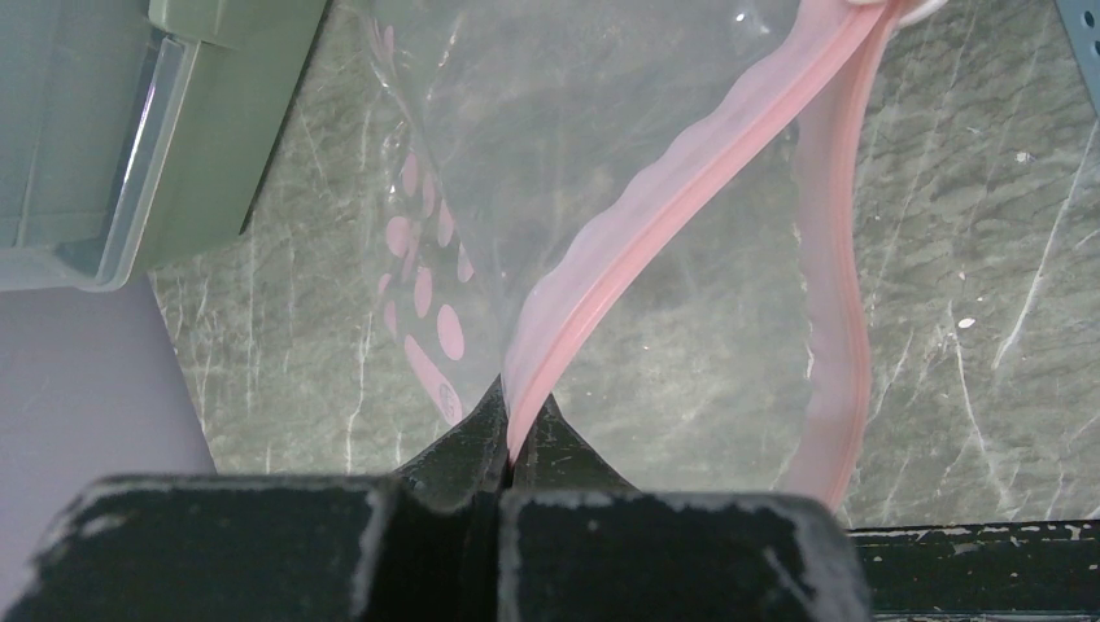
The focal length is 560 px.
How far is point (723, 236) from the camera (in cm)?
35.0
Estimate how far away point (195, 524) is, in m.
0.03
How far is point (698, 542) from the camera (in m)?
0.03
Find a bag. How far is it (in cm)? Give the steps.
Pixel: (597, 113)
Edges: (392, 253), (852, 253)
Span in pixels = 852 - 392 = 460 px
Physical span ≈ 30.4 cm
Distance from the camera = focal length · physical span / span in pixels = 560 · 30.4 / 460 = 37.0 cm
